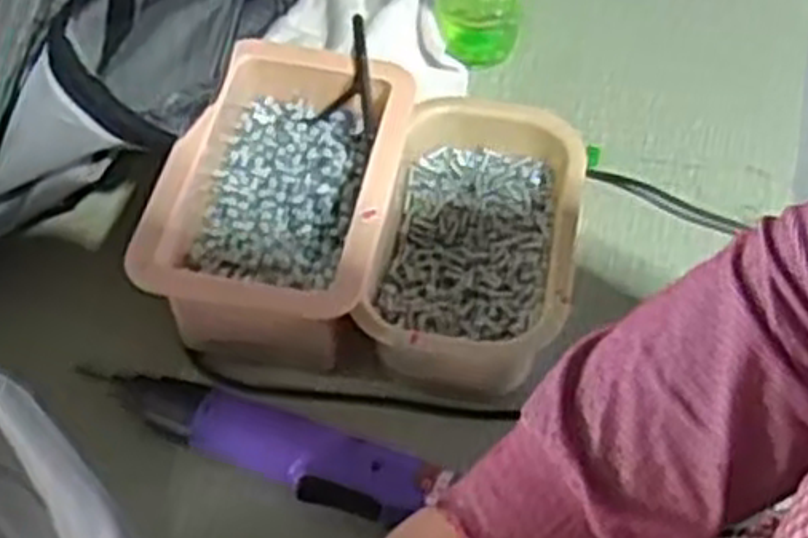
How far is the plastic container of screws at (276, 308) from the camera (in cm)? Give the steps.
Endpoints: (307, 48), (224, 361)
Real span ≈ 20.7 cm
Span in pixels = sqrt((307 - 224)^2 + (361 - 48)^2) = 324 px
Focal length ≈ 1100 px
Distance = focal length * real span / span in pixels = 1100 * 20.7 / 324 = 70.3 cm
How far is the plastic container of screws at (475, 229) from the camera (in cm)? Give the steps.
Endpoints: (525, 107), (439, 391)
Real span ≈ 19.2 cm
Span in pixels = sqrt((525 - 439)^2 + (391 - 107)^2) = 297 px
Distance = focal length * real span / span in pixels = 1100 * 19.2 / 297 = 71.1 cm
